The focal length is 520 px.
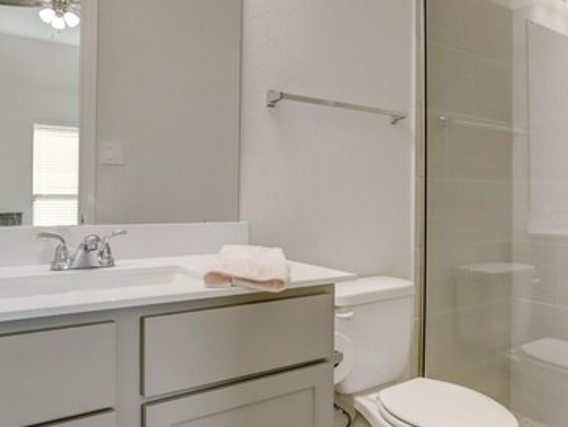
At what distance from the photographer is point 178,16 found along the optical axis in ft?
5.07

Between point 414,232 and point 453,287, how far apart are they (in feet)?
0.93

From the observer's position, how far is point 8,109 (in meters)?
1.32

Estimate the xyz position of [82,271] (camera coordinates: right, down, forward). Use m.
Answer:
(-0.47, 0.14, 1.27)

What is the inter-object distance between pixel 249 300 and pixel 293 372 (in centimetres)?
21

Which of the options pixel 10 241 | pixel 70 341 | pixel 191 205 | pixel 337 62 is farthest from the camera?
pixel 337 62

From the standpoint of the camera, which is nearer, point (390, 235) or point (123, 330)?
point (123, 330)

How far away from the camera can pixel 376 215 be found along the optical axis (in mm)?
1977

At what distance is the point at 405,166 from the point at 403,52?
46 cm

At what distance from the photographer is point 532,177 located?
190cm

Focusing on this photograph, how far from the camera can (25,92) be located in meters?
1.34

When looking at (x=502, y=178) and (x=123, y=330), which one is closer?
(x=123, y=330)

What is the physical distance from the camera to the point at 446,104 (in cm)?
208

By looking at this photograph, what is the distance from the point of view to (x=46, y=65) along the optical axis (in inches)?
53.8

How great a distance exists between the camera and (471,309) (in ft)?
6.81

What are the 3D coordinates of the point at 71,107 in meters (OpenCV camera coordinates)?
(-0.53, -0.27, 1.39)

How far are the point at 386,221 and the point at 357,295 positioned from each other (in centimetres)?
48

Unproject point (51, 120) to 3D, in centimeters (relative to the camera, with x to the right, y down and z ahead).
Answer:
(-57, -23, 137)

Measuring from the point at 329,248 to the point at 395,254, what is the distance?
0.35m

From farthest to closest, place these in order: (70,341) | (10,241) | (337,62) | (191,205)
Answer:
(337,62), (191,205), (10,241), (70,341)

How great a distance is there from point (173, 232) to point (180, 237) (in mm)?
23

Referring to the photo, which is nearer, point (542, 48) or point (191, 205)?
point (191, 205)

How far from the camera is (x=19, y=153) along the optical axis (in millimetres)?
1331
